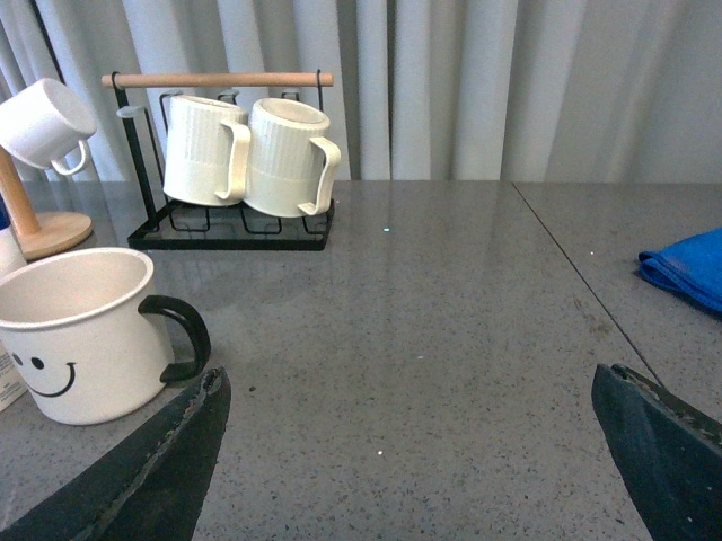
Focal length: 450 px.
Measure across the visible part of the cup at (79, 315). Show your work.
Real size ≈ 11.9 cm
Opposite edges: (66, 254), (103, 422)
Size in the image = sqrt((103 - 66)^2 + (422 - 254)^2) = 172 px
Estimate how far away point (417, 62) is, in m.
0.635
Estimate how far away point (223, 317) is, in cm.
39.3
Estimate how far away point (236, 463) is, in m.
0.264
